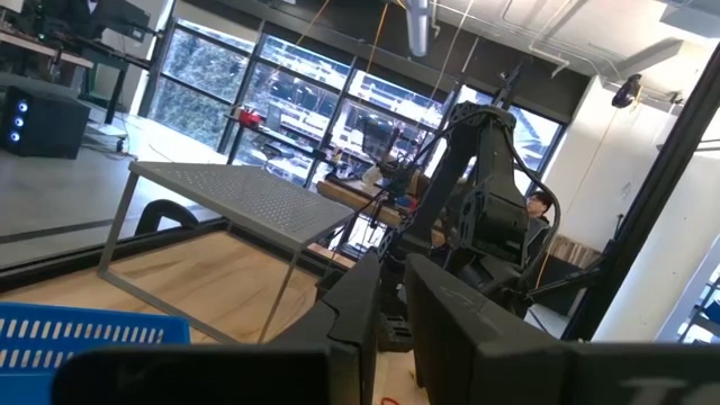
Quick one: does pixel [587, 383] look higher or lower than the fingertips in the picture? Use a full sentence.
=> Pixel [587, 383] is lower in the picture.
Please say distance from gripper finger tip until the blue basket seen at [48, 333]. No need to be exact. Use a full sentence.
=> Right now, the blue basket seen at [48, 333] is 33 cm from the gripper tips.
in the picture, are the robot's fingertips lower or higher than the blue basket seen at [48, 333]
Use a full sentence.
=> The robot's fingertips are higher in the picture.
